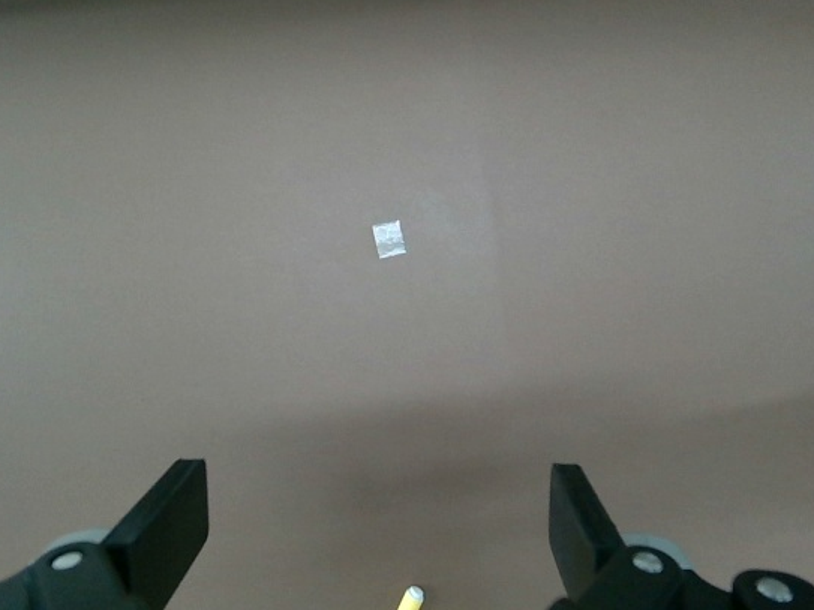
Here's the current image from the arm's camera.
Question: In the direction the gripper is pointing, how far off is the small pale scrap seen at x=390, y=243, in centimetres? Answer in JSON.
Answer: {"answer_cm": 34.7}

